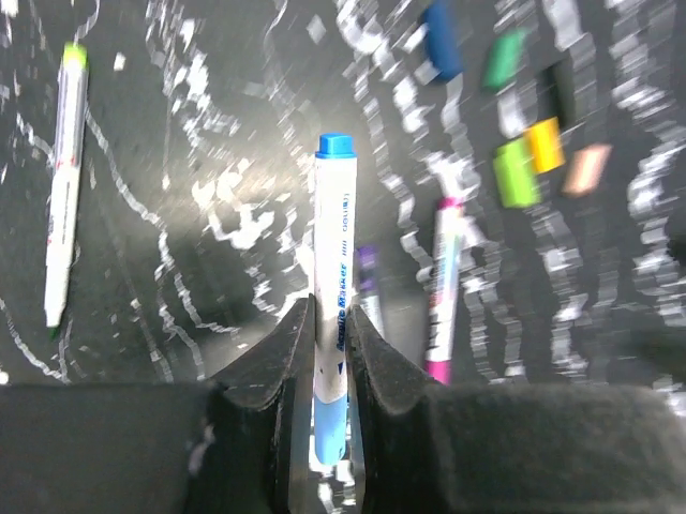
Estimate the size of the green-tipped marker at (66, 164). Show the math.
Physical size ≈ 13.6 cm
Endpoints: (55, 329), (75, 43)
Apparent size = √((75 − 55)² + (329 − 43)²) = 287 px
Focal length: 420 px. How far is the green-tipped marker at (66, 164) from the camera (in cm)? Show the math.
Depth = focal length × physical size / apparent size = 420 × 13.6 / 287 = 19.9 cm
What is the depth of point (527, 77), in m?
0.266
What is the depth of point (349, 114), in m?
0.236
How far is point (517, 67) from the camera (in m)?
0.263
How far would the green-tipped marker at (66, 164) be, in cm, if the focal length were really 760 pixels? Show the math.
Depth = focal length × physical size / apparent size = 760 × 13.6 / 287 = 36.0 cm
